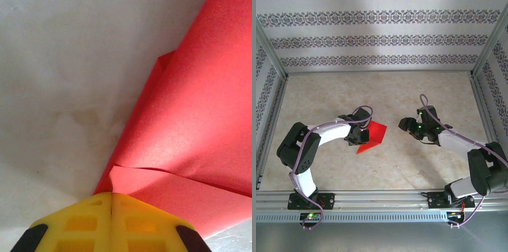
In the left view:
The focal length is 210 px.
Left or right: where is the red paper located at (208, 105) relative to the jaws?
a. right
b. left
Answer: a
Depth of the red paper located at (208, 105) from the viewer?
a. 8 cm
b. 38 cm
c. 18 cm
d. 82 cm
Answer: a
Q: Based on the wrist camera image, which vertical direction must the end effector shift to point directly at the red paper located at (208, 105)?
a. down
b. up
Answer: b
